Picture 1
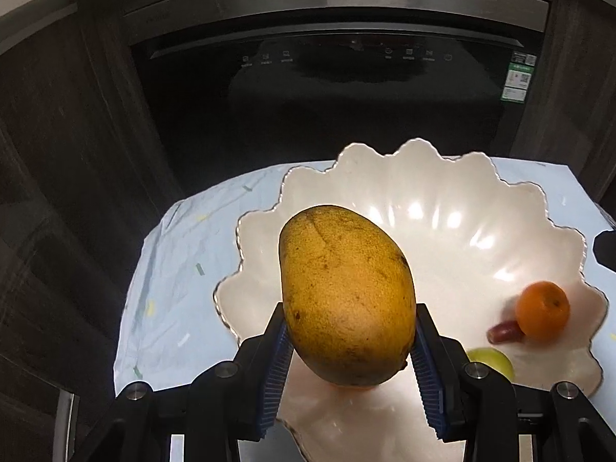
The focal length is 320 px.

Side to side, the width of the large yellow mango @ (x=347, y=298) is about 5 cm.
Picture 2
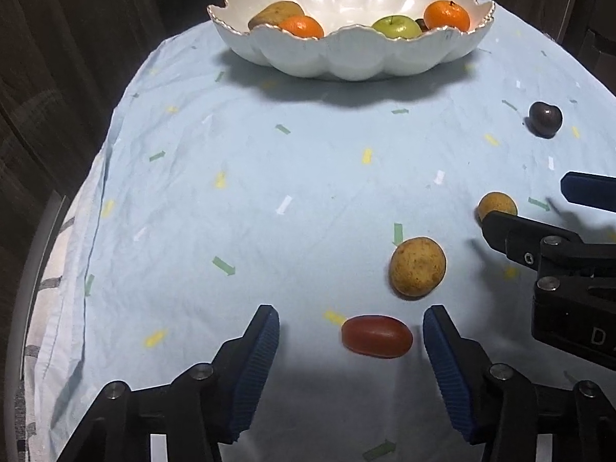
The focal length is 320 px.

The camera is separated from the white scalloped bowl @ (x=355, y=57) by 19 cm.
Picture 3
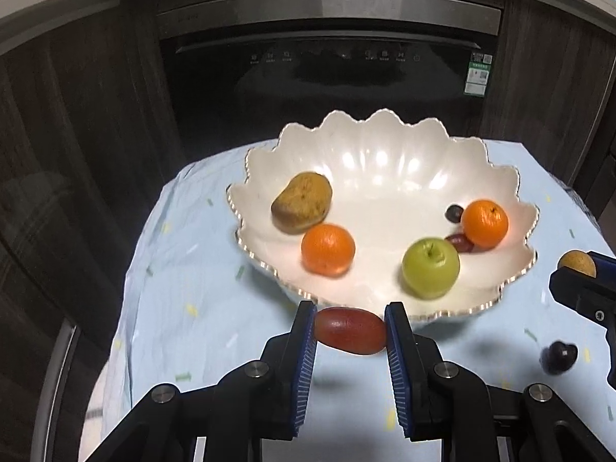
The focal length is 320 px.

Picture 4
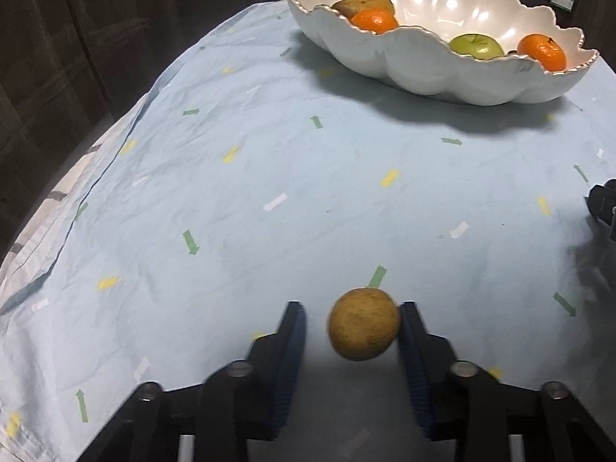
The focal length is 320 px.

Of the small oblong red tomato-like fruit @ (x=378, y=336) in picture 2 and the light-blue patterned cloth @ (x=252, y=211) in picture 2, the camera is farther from the light-blue patterned cloth.
